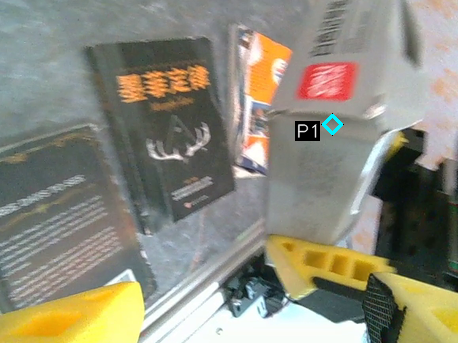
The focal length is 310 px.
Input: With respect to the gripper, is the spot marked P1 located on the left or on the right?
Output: Right.
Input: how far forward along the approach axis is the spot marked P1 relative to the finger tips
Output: 1.7 cm.
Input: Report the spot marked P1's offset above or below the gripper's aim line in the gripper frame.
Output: Up 4.6 cm.
